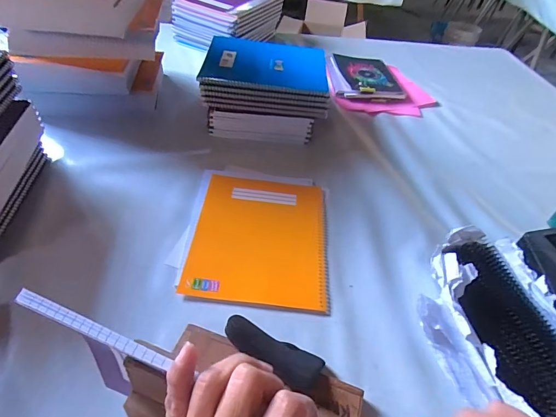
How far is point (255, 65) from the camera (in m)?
0.736
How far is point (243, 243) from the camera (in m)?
0.558
